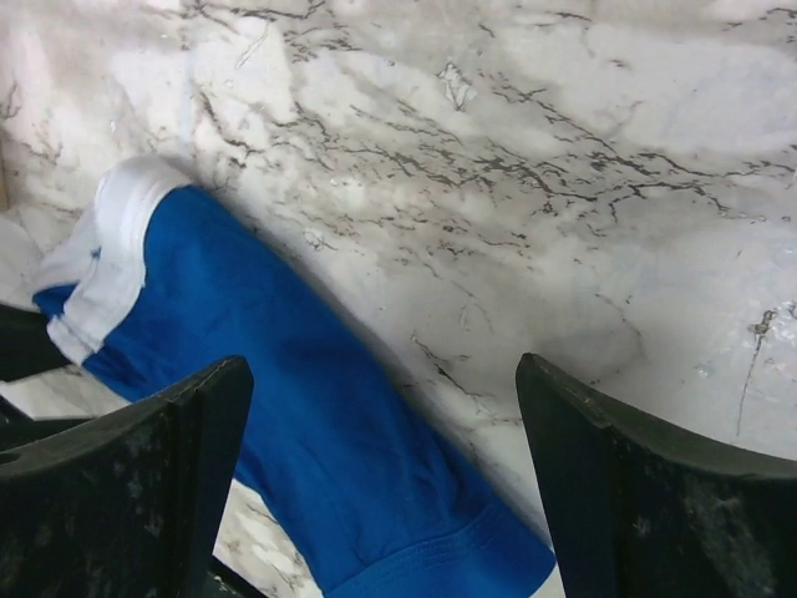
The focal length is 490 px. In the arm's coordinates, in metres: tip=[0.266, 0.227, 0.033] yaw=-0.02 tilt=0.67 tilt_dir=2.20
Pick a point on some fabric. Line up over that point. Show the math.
Fabric: at (389, 513)
Where the gripper would land: (411, 340)
Offset right in the image ~ 0.000 m
Offset up in the image ~ -0.057 m
Image right, in the arm's axes = (cos(yaw), sin(yaw)) = (cos(-0.02), sin(-0.02)) = (1.000, -0.020)
Image up, in the arm's axes = (-sin(yaw), cos(yaw)) = (0.020, 1.000)
Move = offset right * image right + offset up * image up = 0.000 * (1.000, -0.020) + (-0.057) * (0.020, 1.000) = (-0.001, -0.057) m
Goal = tip + move = (0.266, 0.227) + (-0.001, -0.057) = (0.265, 0.170) m
Length of the move = sqrt((-0.001)**2 + (-0.057)**2) = 0.057 m
Lined up before the move (within 0.02 m)? 0.057 >= 0.02, so no
